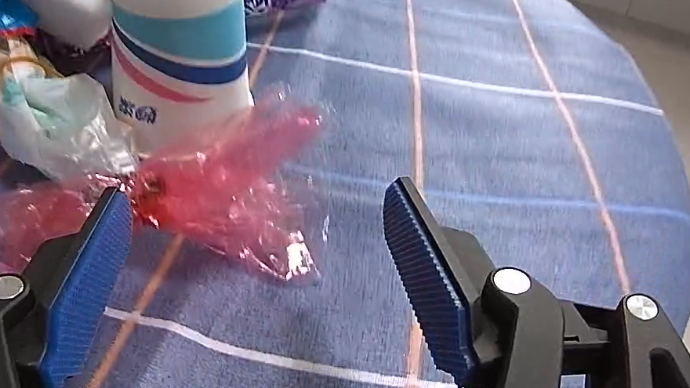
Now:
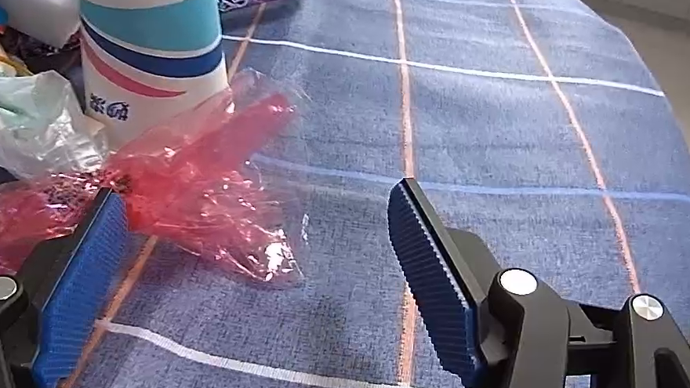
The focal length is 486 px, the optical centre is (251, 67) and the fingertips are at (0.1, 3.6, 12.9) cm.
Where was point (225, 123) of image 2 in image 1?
[257, 132]
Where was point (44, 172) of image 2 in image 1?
[79, 173]
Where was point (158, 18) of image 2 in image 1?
[189, 28]
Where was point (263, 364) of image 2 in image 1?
[284, 355]
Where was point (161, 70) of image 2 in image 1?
[189, 77]
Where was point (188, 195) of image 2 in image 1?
[217, 197]
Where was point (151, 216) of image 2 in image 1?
[183, 217]
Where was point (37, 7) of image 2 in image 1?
[68, 11]
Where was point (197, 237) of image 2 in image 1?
[223, 237]
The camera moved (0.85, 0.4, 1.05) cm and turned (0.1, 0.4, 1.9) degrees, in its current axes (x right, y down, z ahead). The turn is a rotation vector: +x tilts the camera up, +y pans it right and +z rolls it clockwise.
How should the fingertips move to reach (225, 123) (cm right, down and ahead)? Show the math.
Same point in image 1: (257, 132)
Lens distortion: small
Corrected for the turn = (257, 132) rotated by (-0.1, -0.4, -1.9) degrees = (256, 133)
Disparity in x = 256 - 225 = 31 px
Pixels from centre = 256 - 251 = 5 px
Depth = (focal length * move right - pixels from centre * move ahead) / disparity = (486 * 0.85 - 5 * 1.05) / 31 = (413.1 - 5.25) / 31 = 407.85 / 31 = 13.2 cm
Right of the camera = (x - centre x) * depth / focal length = (225 - 251) * 13.2 / 486 = -0.7 cm
Down from the camera = (y - centre y) * depth / focal length = (123 - 67) * 13.2 / 486 = 1.5 cm
From the fingertips = (right, down, depth) - fingertips = (-0.7, 1.5, 13.2) - (0.1, 3.6, 12.9) = (-0.8, -2.1, 0.3) cm
Is that point where the fingertips would close? no
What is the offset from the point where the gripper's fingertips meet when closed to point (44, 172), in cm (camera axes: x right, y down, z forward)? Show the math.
Same point in image 1: (79, 173)
Lens distortion: too large to triangulate
Depth: about 14.9 cm
Right of the camera: about -6.9 cm
Down from the camera: about 3.5 cm
From the fingertips = (right, down, depth) - fingertips = (-6.9, 3.5, 14.9) - (0.1, 3.6, 12.9) = (-7.0, -0.1, 2.0) cm
Is that point where the fingertips would close? no
